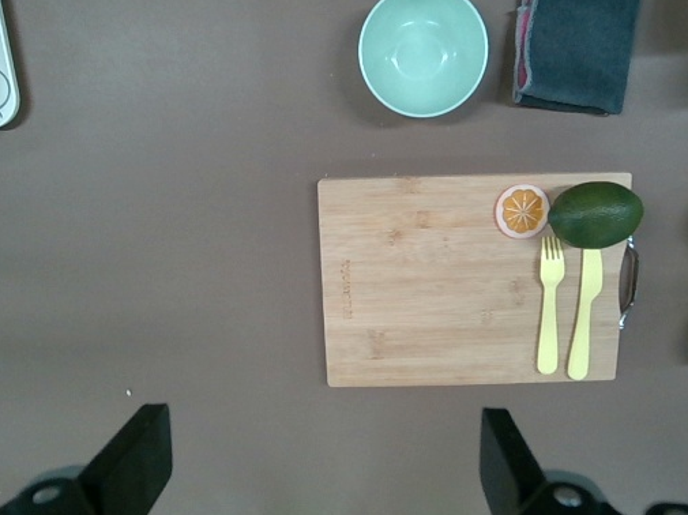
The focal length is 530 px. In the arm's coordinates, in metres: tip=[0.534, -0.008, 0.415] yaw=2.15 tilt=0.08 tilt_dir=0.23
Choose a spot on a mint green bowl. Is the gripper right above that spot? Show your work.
Mint green bowl: pixel (424, 48)
Spot straight below the gripper: (361, 214)
Error right in the image ≈ 0.063 m
Error up in the image ≈ 0.168 m
Image right, in the arm's axes = (cos(yaw), sin(yaw)) = (cos(2.15), sin(2.15)) = (-0.547, 0.837)
Image up, in the arm's axes = (-sin(yaw), cos(yaw)) = (-0.837, -0.547)
Move = error right * image right + error up * image up = 0.063 * (-0.547, 0.837) + 0.168 * (-0.837, -0.547) = (-0.175, -0.039) m
New position = tip + move = (0.534, -0.008) + (-0.175, -0.039) = (0.359, -0.047) m
Distance to move = sqrt((-0.175)^2 + (-0.039)^2) = 0.179 m
Lined up (within 0.02 m)? 0.179 >= 0.02, so no
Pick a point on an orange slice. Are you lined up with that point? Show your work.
Orange slice: pixel (521, 206)
Spot straight below the gripper: (361, 214)
Error right in the image ≈ 0.166 m
Error up in the image ≈ 0.009 m
Image right, in the arm's axes = (cos(yaw), sin(yaw)) = (cos(2.15), sin(2.15)) = (-0.547, 0.837)
Image up, in the arm's axes = (-sin(yaw), cos(yaw)) = (-0.837, -0.547)
Move = error right * image right + error up * image up = 0.166 * (-0.547, 0.837) + 0.009 * (-0.837, -0.547) = (-0.098, 0.134) m
New position = tip + move = (0.534, -0.008) + (-0.098, 0.134) = (0.436, 0.126) m
Distance to move = sqrt((-0.098)^2 + 0.134^2) = 0.166 m
Lined up (within 0.02 m)? 0.166 >= 0.02, so no
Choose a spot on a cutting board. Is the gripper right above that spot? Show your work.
Cutting board: pixel (433, 294)
Spot straight below the gripper: (361, 214)
Error right in the image ≈ 0.078 m
Error up in the image ≈ -0.089 m
Image right, in the arm's axes = (cos(yaw), sin(yaw)) = (cos(2.15), sin(2.15)) = (-0.547, 0.837)
Image up, in the arm's axes = (-sin(yaw), cos(yaw)) = (-0.837, -0.547)
Move = error right * image right + error up * image up = 0.078 * (-0.547, 0.837) + (-0.089) * (-0.837, -0.547) = (0.032, 0.114) m
New position = tip + move = (0.534, -0.008) + (0.032, 0.114) = (0.566, 0.106) m
Distance to move = sqrt(0.032^2 + 0.114^2) = 0.118 m
Lined up (within 0.02 m)? 0.118 >= 0.02, so no
